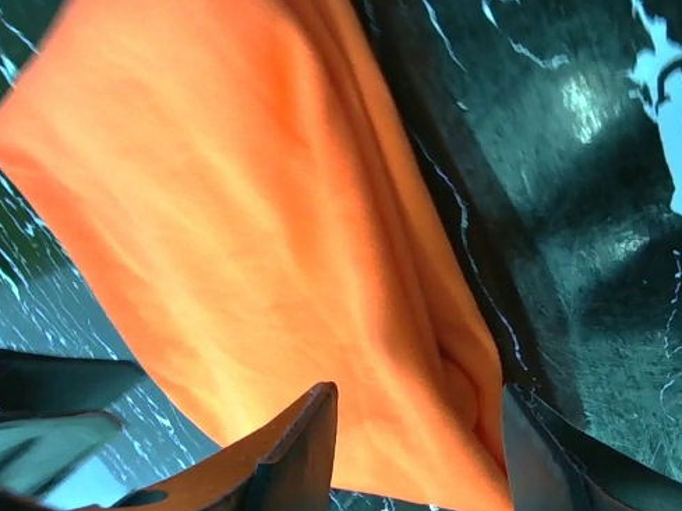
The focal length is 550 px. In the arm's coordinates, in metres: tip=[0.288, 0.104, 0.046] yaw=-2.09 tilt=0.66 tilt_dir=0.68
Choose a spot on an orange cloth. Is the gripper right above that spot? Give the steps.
Orange cloth: pixel (202, 137)
Where the gripper would land: (443, 369)
Gap right in the image ~ -0.077 m
Gap up in the image ~ 0.055 m
Image right, in the arm's axes = (cos(yaw), sin(yaw)) = (cos(-2.09), sin(-2.09)) = (-0.496, -0.868)
Image up, in the arm's axes = (-sin(yaw), cos(yaw)) = (0.868, -0.496)
Move = gap right * image right + gap up * image up = -0.077 * (-0.496, -0.868) + 0.055 * (0.868, -0.496) = (0.086, 0.040) m
Goal = tip + move = (0.288, 0.104) + (0.086, 0.040) = (0.374, 0.144) m
Length of the move = sqrt(0.086**2 + 0.040**2) = 0.095 m
Lined up (within 0.02 m)? 0.095 >= 0.02, so no
